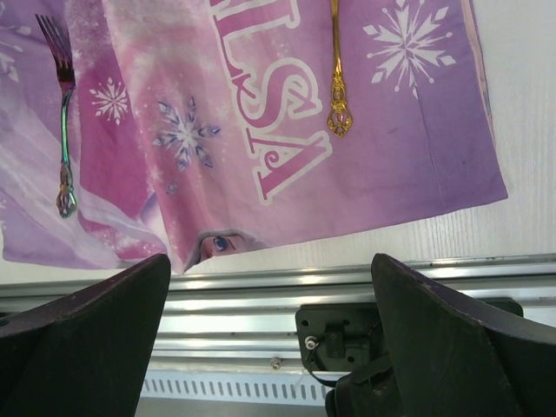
Would you say the spot at pixel (353,270) or the spot at pixel (311,38) is farther from the camera? Format: JSON

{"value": "spot at pixel (353,270)"}

When you look at this picture and think about how far things are from the camera, which would you say is nearer, the spot at pixel (298,347) or the spot at pixel (52,339)? Format: JSON

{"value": "spot at pixel (52,339)"}

From this vantage point, how far off is the spot at pixel (267,20) in centimeters? Format: JSON

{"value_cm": 27.9}

Not the pixel distance, the real one: how far is the spot at pixel (52,339) from the spot at pixel (549,274) in centimeters? Format: JSON

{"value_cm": 34.7}

